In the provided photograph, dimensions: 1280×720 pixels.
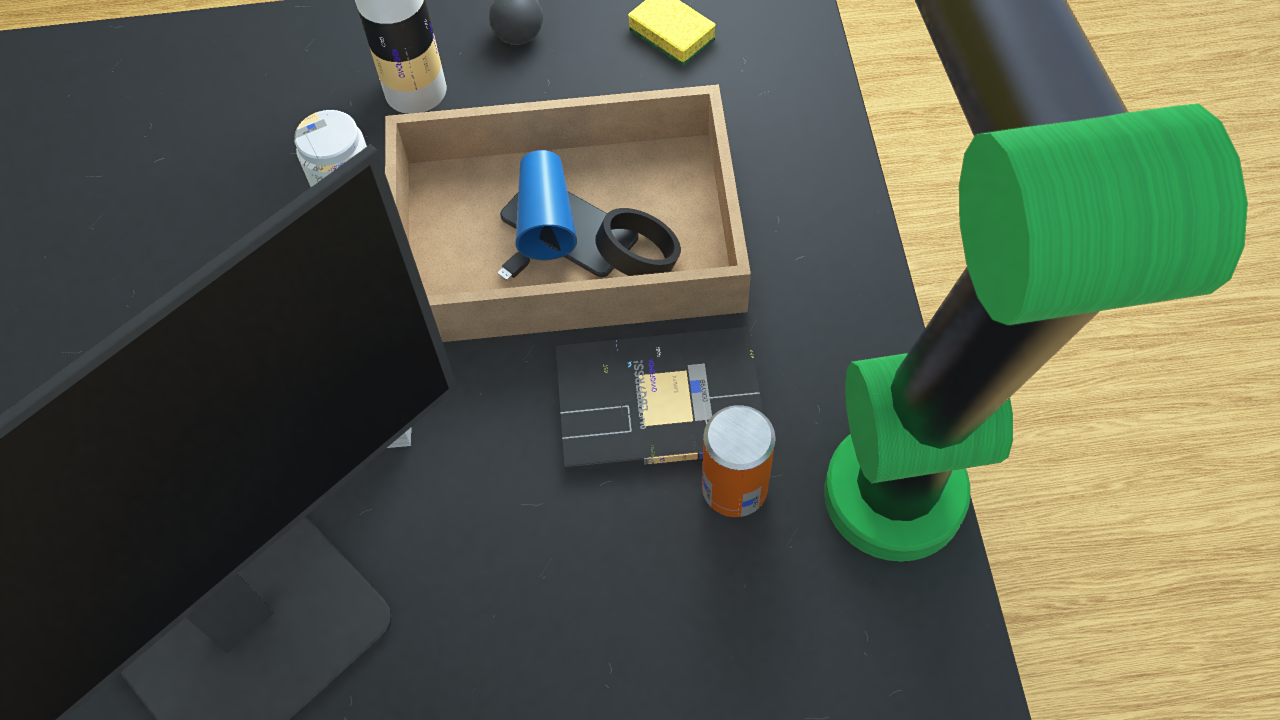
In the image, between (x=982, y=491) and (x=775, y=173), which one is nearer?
(x=775, y=173)

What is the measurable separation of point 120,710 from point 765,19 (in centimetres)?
107.1

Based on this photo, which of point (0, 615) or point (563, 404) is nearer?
point (0, 615)

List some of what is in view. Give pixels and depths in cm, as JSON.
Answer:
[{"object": "sponge", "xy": [672, 28], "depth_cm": 150.2}, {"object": "ball", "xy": [516, 20], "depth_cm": 148.2}]

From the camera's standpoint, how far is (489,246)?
1.38 m

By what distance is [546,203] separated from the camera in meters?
1.33

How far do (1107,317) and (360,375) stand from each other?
148.1 centimetres

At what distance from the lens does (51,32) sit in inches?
61.79

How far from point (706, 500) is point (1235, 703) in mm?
1013

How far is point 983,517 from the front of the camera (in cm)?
190.0

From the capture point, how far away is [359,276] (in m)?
0.91

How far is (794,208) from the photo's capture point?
1.40 metres

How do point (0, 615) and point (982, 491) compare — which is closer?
point (0, 615)

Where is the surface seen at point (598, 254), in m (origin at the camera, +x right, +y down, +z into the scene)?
(-0.046, -0.117, 1.361)

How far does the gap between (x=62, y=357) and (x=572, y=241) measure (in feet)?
1.86

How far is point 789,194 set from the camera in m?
1.41

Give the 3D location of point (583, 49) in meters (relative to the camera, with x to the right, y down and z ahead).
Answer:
(-0.071, -0.388, 1.527)

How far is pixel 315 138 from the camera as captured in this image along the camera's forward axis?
1.30m
